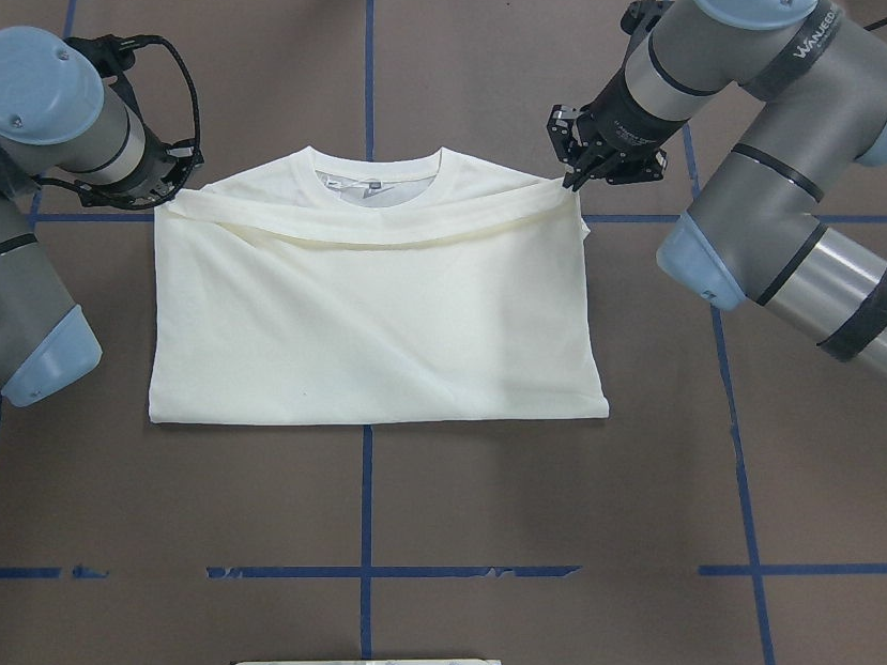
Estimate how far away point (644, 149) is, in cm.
67.8
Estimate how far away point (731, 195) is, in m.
0.558
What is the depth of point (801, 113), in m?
0.536
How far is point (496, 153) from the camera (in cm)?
93.3
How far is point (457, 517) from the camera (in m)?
0.780
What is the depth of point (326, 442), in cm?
80.0
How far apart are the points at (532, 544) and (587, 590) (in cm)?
7.0
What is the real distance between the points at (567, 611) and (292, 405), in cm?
34.8
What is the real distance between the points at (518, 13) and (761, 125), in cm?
53.9
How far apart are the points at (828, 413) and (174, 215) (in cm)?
75.2
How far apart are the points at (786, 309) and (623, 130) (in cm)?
20.9
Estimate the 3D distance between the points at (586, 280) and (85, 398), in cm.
57.0
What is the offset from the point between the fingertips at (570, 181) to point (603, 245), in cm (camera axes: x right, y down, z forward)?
5.7, 6.4, 7.1
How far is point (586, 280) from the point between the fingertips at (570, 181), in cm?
11.2
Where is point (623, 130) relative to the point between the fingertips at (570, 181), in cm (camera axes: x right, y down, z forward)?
0.8, -1.8, -15.7
